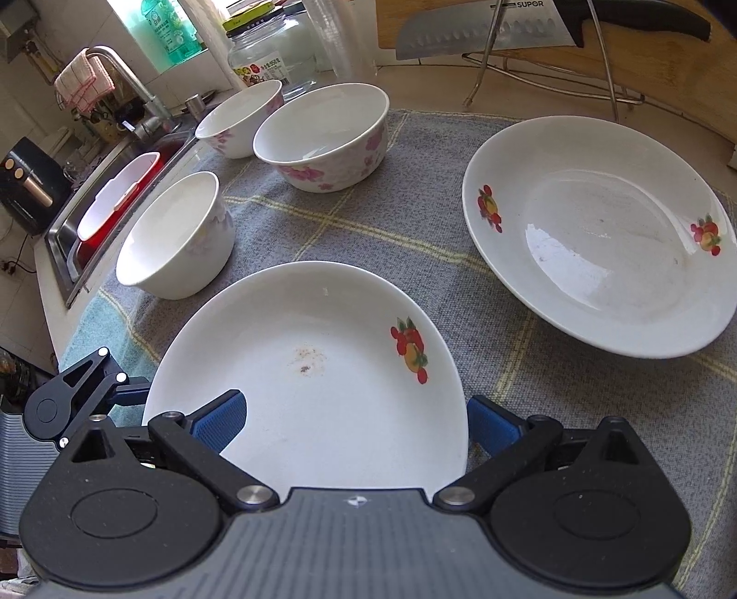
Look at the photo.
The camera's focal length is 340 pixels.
Prompt: Tell me whether pixel (351, 118) is closer to the camera than the sink at (106, 203). (Y/N)
Response: Y.

Prompt: Find the distance between pixel (475, 98) and the camera. Measure in cm. No need to be exact. Just the number.
Response: 26

Prompt: quick check: pixel (342, 413) or pixel (336, 226) closer to cam?
Response: pixel (342, 413)

Prompt: Pixel (215, 344) or pixel (277, 211): which one is farther away from the camera?
Response: pixel (277, 211)

Prompt: Please estimate how far the sink at (106, 203) lies from pixel (342, 413). Measure in cm. No need to be exact. Just the number.
Response: 64

Prompt: I need the actual distance from pixel (336, 226) to pixel (277, 211), not the on-screen one. Measure in cm. No need to be exact. Just the number.
Response: 6

Prompt: Guess how far pixel (283, 221) is from the lens. Measure in cm. No need to be exact. Just the number.
Response: 25

